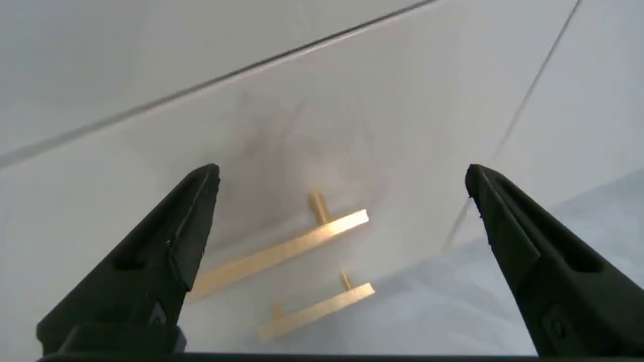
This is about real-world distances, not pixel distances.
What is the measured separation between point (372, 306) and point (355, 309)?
30 millimetres

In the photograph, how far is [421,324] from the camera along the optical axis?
1.775 feet

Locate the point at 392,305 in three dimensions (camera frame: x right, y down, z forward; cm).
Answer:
(12.2, 21.6, 56.2)

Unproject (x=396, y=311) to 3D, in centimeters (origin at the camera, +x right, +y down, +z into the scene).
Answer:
(12.8, 22.4, 55.6)

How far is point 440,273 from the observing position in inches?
22.46

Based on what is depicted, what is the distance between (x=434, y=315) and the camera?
544mm

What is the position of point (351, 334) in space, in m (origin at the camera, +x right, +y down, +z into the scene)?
(0.051, 0.262, 0.553)

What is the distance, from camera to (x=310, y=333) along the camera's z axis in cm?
56.7

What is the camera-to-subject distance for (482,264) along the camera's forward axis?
0.56m

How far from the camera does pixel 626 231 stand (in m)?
0.54

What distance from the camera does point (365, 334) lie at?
54.9 centimetres

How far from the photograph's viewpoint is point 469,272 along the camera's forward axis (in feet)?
1.84

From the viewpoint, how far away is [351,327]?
0.56 m

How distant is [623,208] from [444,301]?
35.0 cm
